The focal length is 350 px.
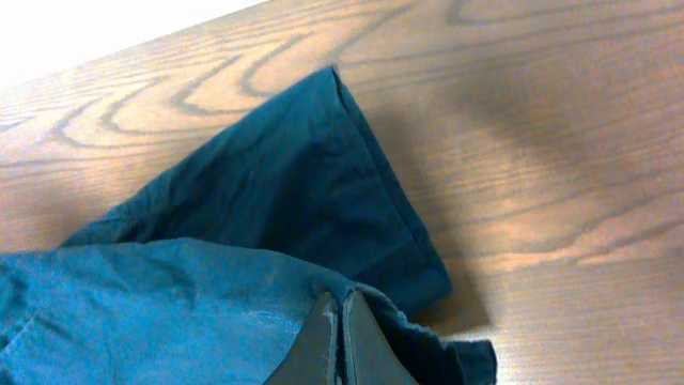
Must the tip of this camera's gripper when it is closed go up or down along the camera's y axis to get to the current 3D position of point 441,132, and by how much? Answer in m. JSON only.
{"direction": "up", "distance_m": 0.092}

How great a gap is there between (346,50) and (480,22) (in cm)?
13.8

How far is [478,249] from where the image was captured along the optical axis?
0.312 meters

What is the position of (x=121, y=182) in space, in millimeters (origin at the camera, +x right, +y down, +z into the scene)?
(-271, -11, 430)

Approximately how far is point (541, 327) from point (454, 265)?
84 mm

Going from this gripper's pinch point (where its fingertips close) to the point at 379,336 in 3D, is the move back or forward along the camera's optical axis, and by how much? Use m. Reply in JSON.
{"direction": "back", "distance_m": 0.024}

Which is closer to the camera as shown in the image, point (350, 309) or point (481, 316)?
point (350, 309)

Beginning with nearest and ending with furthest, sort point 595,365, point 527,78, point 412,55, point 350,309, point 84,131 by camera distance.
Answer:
point 350,309 < point 595,365 < point 527,78 < point 412,55 < point 84,131

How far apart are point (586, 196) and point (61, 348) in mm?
533

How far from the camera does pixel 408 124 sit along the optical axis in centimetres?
34.7

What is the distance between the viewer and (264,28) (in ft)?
1.350

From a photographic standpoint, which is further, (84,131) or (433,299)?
(84,131)

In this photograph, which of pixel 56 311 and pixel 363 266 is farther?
pixel 56 311

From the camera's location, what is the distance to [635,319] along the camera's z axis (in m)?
0.273

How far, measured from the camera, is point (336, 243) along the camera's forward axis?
338mm

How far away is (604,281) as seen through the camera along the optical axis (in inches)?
11.11

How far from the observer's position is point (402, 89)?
0.355 metres

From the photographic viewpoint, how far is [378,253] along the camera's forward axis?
32.4cm

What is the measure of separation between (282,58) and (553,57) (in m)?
0.277

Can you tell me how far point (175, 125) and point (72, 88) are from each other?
19.3 centimetres

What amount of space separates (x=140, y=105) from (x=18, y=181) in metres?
0.216

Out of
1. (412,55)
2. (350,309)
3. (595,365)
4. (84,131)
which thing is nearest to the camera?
(350,309)

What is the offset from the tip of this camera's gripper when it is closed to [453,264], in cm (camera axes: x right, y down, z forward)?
(10.5, 3.2, 22.1)

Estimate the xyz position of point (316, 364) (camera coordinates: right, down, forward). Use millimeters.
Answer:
(-4, 31, 61)

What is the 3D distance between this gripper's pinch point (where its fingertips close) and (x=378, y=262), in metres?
0.233

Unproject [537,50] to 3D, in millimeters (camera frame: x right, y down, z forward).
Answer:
(188, -133, 326)

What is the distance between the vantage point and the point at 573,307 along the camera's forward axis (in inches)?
11.23
